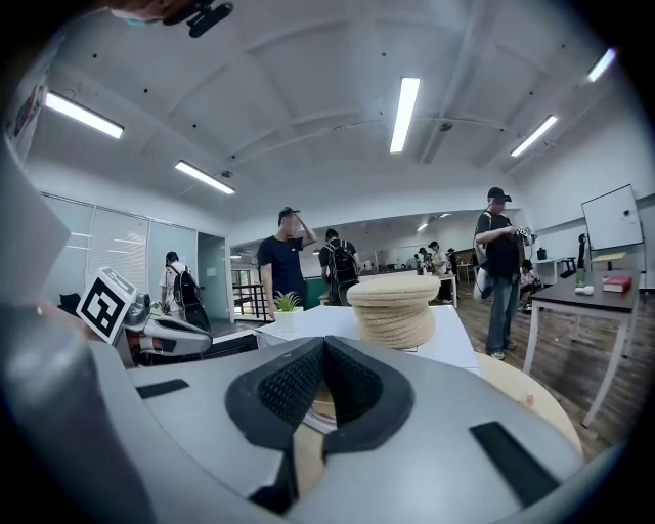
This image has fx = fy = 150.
Prompt: From the spot at pixel (406, 247), how far is the spot at pixel (188, 326), in m?
Response: 5.46m

Prompt: what is distance of the spot at pixel (406, 247) to the camera
Measure in m.
Response: 4.78m

Prompt: Distance of the spot at pixel (459, 302) from the lens, in m?
Response: 3.19m

Prompt: Depth estimate for the spot at pixel (385, 228), please. Measure in m.
Response: 4.86m

